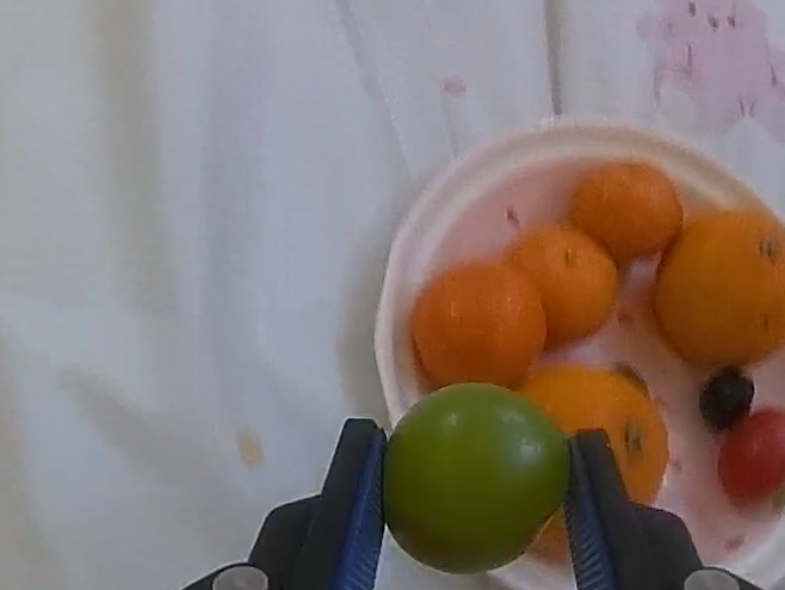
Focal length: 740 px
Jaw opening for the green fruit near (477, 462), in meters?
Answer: 0.028 m
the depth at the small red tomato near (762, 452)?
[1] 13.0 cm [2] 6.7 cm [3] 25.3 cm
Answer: [3] 25.3 cm
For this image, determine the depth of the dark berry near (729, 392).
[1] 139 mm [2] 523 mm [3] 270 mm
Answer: [3] 270 mm
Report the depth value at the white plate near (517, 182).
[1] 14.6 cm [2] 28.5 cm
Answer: [2] 28.5 cm
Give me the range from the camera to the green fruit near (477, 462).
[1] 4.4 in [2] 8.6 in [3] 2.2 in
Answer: [1] 4.4 in
